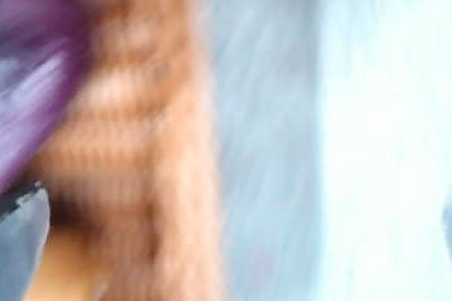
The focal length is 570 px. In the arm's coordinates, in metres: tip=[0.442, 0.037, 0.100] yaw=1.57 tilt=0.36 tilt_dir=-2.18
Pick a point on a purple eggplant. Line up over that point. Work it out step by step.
Purple eggplant: pixel (17, 59)
Spot straight below the gripper: (320, 126)
Error right in the image ≈ -0.079 m
Error up in the image ≈ 0.027 m
Image right, in the arm's axes = (cos(yaw), sin(yaw)) = (cos(1.57), sin(1.57)) = (0.001, 1.000)
Image up, in the arm's axes = (-sin(yaw), cos(yaw)) = (-1.000, 0.001)
Move = error right * image right + error up * image up = -0.079 * (0.001, 1.000) + 0.027 * (-1.000, 0.001) = (-0.027, -0.079) m
Goal = tip + move = (0.442, 0.037) + (-0.027, -0.079) = (0.415, -0.042) m
Length of the move = sqrt((-0.027)^2 + (-0.079)^2) = 0.083 m
Already lined up (within 0.02 m)? 0.083 >= 0.02, so no
